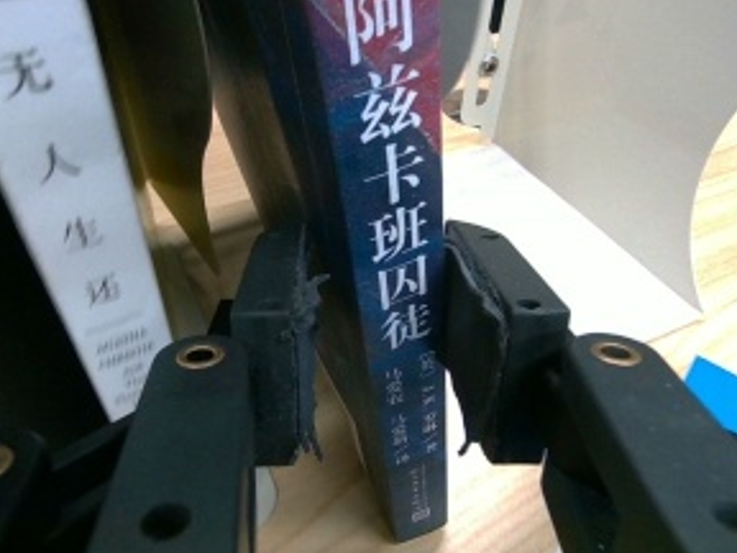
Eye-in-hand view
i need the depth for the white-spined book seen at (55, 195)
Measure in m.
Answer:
approximately 0.062 m
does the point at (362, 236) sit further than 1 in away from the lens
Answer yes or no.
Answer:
yes
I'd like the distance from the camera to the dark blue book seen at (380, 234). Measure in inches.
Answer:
approximately 3.1 in
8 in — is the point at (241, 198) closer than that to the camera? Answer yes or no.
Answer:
no
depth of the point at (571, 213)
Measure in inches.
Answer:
approximately 10.0 in
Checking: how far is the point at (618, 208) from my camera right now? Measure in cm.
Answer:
approximately 23.5 cm
